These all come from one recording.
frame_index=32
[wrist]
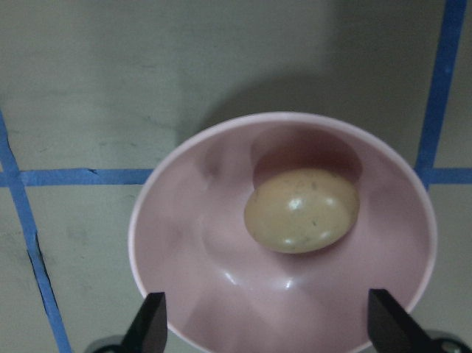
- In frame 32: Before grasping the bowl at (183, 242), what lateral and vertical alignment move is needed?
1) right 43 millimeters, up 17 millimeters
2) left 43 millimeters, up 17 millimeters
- 2
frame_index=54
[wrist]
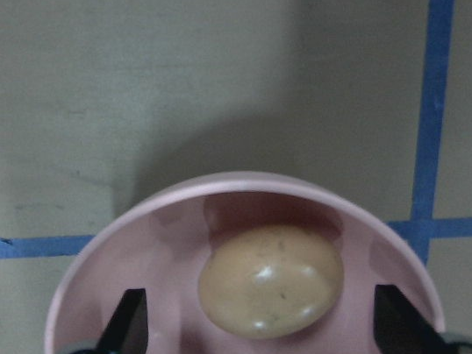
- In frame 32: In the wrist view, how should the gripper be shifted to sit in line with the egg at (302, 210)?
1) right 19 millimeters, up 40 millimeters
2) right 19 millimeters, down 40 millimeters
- 1
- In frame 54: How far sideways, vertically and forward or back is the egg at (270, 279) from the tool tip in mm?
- Right 5 millimeters, up 8 millimeters, back 1 millimeter
